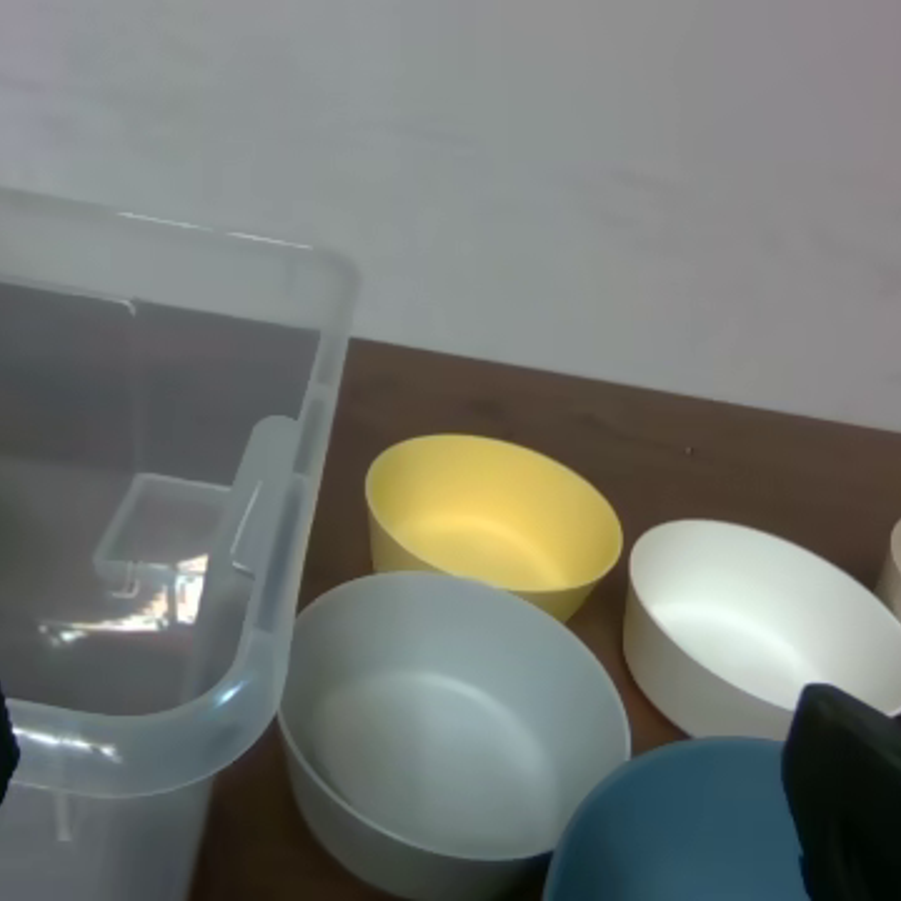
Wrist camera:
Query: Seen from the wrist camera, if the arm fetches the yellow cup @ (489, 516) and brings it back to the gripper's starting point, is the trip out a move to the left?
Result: no
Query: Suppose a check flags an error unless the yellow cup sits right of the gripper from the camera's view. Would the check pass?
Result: yes
